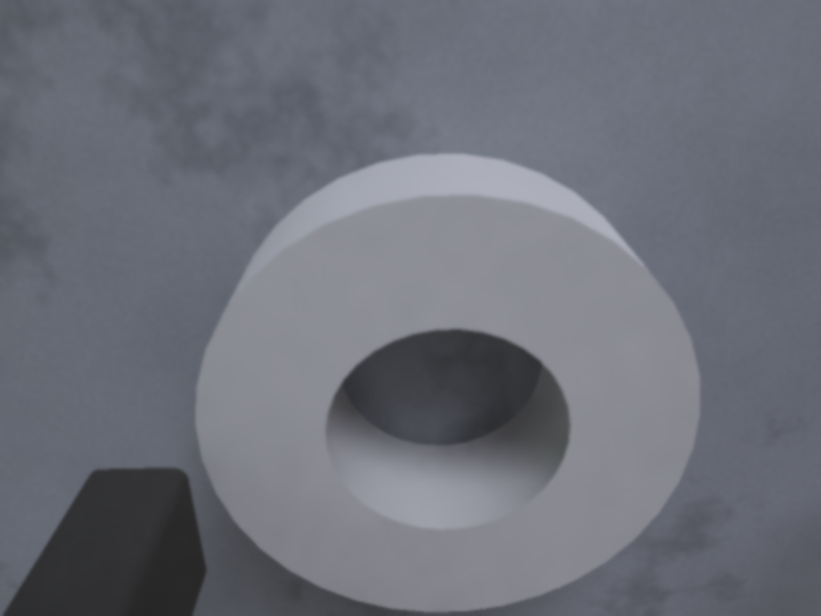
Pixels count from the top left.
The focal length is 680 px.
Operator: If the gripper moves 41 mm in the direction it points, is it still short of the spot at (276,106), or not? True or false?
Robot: False.
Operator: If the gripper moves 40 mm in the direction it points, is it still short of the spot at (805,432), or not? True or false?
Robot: False.
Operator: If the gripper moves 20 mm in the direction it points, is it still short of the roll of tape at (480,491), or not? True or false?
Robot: False.
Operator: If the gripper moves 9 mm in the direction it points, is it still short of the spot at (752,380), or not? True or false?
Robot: True.
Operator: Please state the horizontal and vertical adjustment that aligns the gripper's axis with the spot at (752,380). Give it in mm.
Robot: 32 mm right, then 7 mm up.
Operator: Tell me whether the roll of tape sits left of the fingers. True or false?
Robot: True.
